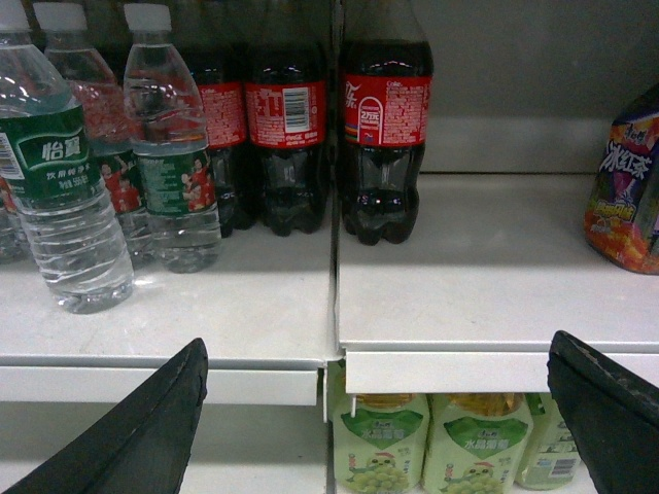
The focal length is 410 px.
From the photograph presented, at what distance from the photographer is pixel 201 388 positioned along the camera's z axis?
97mm

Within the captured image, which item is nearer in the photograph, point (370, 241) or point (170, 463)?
point (170, 463)

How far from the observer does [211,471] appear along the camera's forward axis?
51.0 cm

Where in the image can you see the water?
(57,170)

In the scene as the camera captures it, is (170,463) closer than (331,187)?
Yes

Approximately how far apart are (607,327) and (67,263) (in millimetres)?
417

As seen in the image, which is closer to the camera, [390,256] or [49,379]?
[49,379]

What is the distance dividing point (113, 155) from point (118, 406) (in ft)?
1.06

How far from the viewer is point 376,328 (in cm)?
31.0

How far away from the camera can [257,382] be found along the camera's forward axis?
29.7 centimetres

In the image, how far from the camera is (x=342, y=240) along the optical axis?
43.2cm

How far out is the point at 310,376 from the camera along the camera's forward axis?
0.29m

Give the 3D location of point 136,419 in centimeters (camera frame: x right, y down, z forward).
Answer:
(-3.5, 2.9, 7.1)

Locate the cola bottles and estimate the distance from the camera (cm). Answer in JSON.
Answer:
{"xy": [386, 144], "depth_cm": 36.9}

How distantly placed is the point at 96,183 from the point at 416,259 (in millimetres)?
280

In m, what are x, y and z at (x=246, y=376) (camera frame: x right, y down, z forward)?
(-0.065, 0.086, 0.295)

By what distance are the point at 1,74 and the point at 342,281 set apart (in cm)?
27.6

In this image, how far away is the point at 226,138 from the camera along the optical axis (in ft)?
1.29

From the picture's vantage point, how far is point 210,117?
378 millimetres
